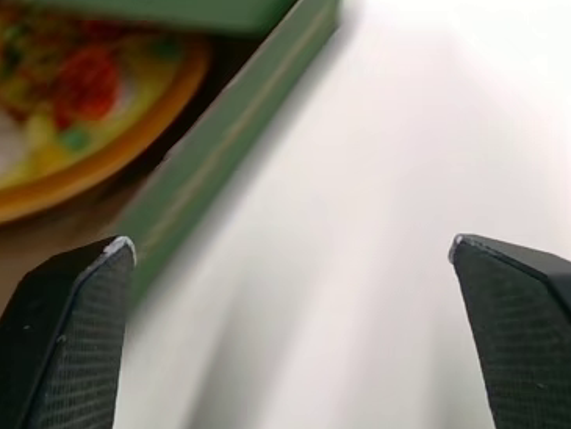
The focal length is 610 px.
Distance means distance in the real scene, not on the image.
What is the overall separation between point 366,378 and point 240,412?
0.116ft

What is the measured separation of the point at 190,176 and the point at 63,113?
2.27 inches

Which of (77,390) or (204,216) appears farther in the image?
(204,216)

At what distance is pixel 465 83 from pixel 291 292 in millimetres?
115

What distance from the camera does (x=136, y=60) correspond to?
0.708 feet

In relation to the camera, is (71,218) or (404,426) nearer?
(404,426)

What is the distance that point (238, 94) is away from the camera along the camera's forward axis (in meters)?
0.183

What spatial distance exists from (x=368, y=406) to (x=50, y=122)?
0.435 feet

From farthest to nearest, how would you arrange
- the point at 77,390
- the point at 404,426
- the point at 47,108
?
the point at 47,108 > the point at 404,426 > the point at 77,390

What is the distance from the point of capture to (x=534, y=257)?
0.087m

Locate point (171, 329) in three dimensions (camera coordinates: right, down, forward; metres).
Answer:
(-0.034, 0.034, 0.179)

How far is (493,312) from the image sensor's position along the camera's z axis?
0.095 meters

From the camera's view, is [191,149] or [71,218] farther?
[71,218]

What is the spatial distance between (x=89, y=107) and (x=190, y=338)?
8.5 cm

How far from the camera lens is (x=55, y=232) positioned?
0.671ft

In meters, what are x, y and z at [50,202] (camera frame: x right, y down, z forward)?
(-0.071, -0.004, 0.182)

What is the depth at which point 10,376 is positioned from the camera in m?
0.062

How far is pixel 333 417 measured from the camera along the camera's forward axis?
0.531 feet

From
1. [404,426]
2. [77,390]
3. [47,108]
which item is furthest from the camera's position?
[47,108]

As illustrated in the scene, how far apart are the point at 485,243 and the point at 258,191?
12.0 centimetres

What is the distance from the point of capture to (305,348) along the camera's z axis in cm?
17.3

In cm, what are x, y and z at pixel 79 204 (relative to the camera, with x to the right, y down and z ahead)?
(-7.2, -0.3, 20.9)

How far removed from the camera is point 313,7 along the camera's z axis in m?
0.211
